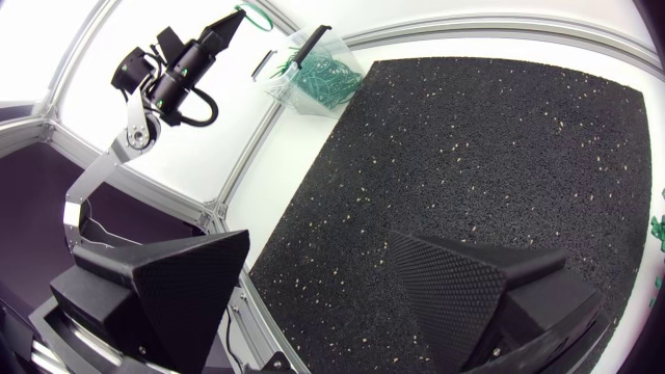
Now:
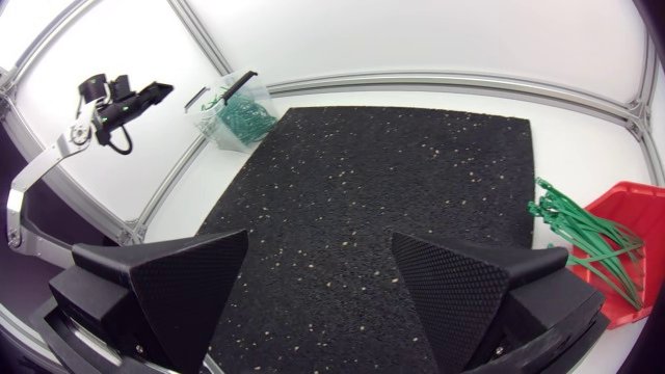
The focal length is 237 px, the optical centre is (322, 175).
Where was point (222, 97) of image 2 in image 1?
[294, 59]
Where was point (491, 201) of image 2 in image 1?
[616, 198]
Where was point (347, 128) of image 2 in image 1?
[452, 85]
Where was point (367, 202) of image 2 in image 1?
[489, 187]
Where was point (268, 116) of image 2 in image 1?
[351, 73]
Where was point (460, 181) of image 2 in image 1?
[588, 168]
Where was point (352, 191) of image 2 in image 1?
[470, 172]
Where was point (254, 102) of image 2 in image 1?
[331, 59]
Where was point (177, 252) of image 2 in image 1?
on the gripper
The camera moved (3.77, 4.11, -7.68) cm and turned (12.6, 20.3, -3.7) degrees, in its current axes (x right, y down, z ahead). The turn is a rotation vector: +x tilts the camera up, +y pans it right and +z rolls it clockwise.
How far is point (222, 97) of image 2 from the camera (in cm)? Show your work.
In image 1: (294, 59)
Lens distortion: too large to triangulate
Depth ≈ 47.7 cm
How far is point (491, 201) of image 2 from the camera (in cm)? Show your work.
In image 1: (616, 198)
Lens distortion: too large to triangulate
Depth ≈ 26.3 cm
